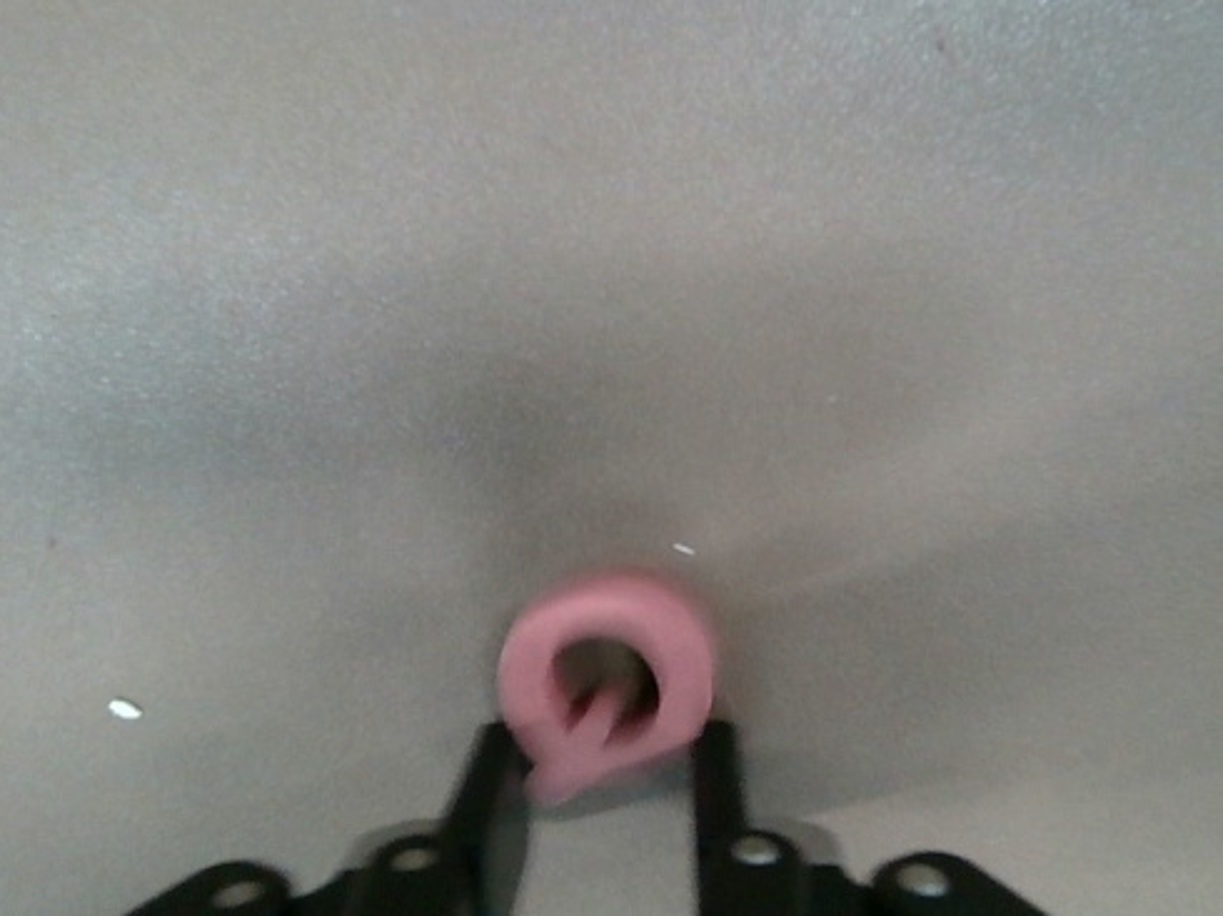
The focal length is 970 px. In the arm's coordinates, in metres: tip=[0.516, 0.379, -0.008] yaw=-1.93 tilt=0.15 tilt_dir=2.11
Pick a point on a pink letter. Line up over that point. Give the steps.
Pink letter: at (602, 680)
Spot straight below the gripper: (606, 774)
Gap right in the picture ≈ 0.000 m
Gap up in the picture ≈ 0.022 m
Picture right, in the arm's axes = (cos(yaw), sin(yaw)) = (cos(-1.93), sin(-1.93)) = (-0.352, -0.936)
Picture up, in the arm's axes = (-sin(yaw), cos(yaw)) = (0.936, -0.352)
Move = gap right · picture right + gap up · picture up = 0.000 · (-0.352, -0.936) + 0.022 · (0.936, -0.352) = (0.021, -0.008) m
New position = tip + move = (0.516, 0.379) + (0.021, -0.008) = (0.537, 0.371) m
Length of the move = √(0.021² + (-0.008)²) = 0.022 m
Lined up before the move (within 0.02 m)? 0.022 ≥ 0.02, so no
